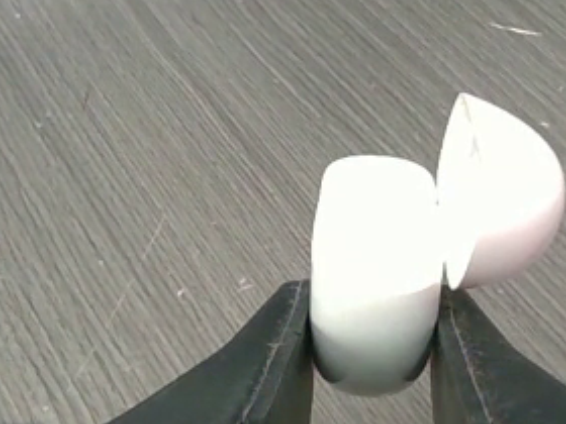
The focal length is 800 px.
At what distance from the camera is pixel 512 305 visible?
28.3 centimetres

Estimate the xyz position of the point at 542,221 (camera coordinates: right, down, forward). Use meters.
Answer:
(0.040, 0.001, 0.119)

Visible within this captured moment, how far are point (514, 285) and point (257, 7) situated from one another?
18.6 centimetres

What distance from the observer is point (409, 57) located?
0.36 metres

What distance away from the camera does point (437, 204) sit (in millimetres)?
127

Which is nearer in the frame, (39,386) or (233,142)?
(39,386)

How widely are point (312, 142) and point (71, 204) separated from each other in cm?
9.8

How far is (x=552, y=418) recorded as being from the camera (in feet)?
0.26

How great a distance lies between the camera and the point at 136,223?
0.31 m

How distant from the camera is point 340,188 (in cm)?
12.9

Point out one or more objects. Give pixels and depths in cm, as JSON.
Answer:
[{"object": "lid", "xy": [506, 196], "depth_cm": 11.6}, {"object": "white charging case", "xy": [374, 249], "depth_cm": 11.9}]

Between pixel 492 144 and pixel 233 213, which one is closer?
pixel 492 144

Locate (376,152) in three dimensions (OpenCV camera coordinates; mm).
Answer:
(39, -25, 327)

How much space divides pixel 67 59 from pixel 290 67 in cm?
9.9

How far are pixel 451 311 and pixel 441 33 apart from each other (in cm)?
27.0

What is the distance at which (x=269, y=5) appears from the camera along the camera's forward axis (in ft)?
1.26

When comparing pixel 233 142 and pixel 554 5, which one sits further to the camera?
pixel 554 5

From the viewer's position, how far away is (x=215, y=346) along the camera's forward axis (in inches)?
11.03
